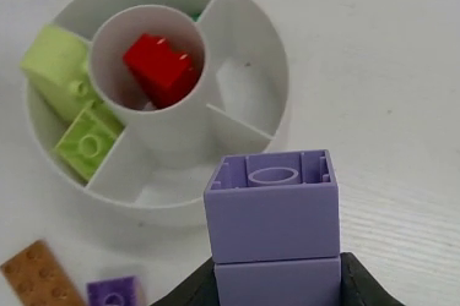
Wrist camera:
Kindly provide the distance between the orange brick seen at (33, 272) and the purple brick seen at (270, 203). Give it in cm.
approx. 27.7 centimetres
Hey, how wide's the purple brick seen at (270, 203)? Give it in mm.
approx. 32 millimetres
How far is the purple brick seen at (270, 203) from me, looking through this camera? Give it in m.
approx. 0.116 metres
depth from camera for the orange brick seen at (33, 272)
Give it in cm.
approx. 32.6 centimetres
